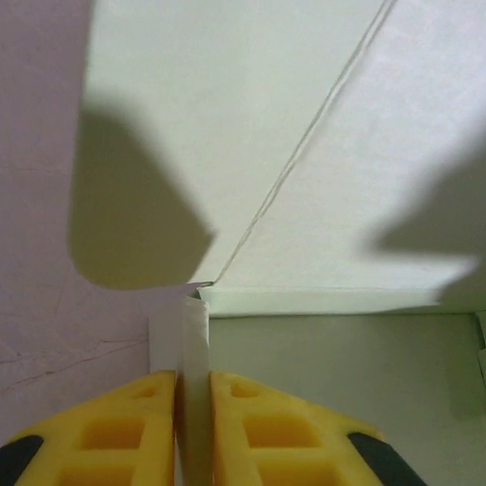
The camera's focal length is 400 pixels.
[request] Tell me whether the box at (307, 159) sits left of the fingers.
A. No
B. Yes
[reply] A.
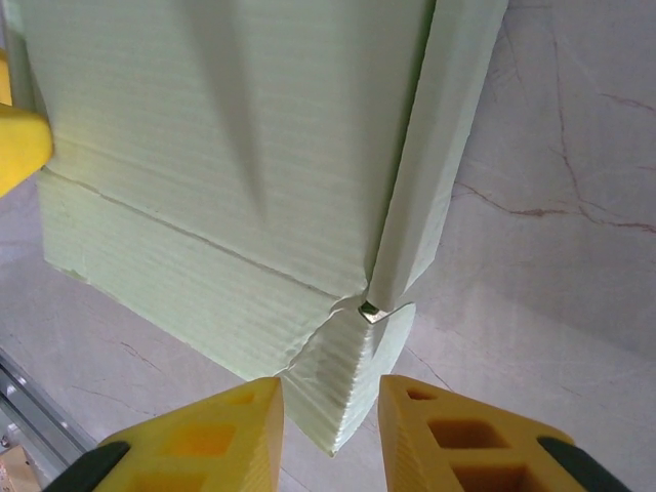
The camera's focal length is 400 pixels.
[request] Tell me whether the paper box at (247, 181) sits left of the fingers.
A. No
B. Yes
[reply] B.
